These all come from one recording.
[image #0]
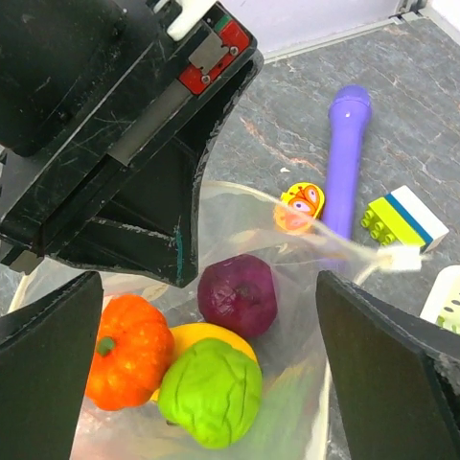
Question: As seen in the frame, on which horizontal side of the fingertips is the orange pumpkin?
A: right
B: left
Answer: B

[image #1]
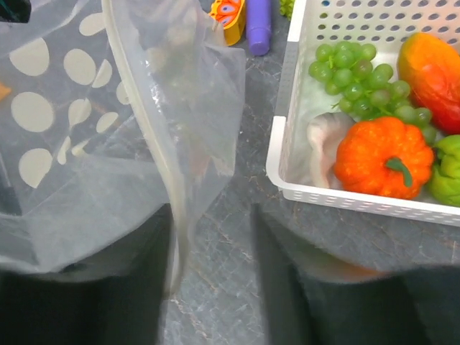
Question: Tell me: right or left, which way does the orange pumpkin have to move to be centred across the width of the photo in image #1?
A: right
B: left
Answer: B

